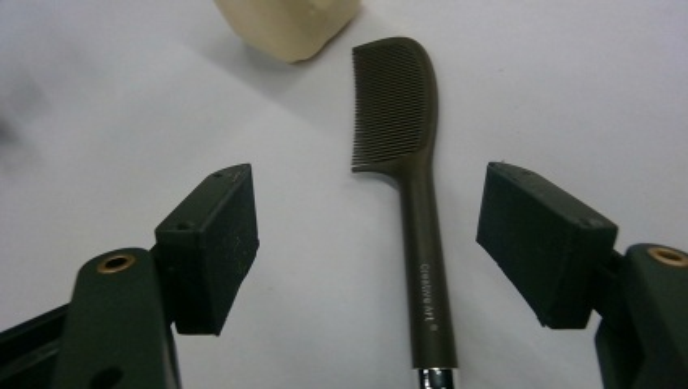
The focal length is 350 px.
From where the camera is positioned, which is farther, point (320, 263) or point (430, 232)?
point (320, 263)

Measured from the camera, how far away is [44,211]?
0.255 m

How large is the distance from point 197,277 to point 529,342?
0.472ft

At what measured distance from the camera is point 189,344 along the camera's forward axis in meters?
0.186

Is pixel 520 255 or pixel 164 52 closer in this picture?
pixel 520 255

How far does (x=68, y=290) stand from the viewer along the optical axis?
21.9 centimetres

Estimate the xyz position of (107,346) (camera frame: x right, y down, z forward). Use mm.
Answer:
(-34, 22, 51)

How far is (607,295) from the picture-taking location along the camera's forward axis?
6.9cm

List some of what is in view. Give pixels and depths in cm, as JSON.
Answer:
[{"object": "cup", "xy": [283, 25], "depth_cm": 22.4}, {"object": "comb", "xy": [414, 179], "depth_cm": 18.4}]

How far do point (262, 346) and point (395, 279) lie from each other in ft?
0.246

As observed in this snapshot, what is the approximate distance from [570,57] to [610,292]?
191mm

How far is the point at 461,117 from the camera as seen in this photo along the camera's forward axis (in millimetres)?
208

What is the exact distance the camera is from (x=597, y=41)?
8.21 inches

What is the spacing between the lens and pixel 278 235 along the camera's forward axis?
20.2 cm

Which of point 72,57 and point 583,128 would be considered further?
point 72,57

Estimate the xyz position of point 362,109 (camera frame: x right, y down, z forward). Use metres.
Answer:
(0.012, -0.053, 0.222)

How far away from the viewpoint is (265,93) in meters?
0.254
